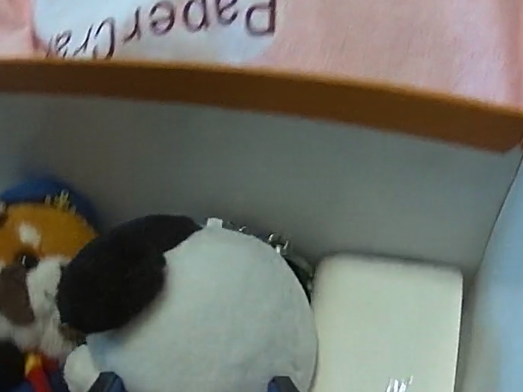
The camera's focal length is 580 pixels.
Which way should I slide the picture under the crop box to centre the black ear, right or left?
Right
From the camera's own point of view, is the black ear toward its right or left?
Left
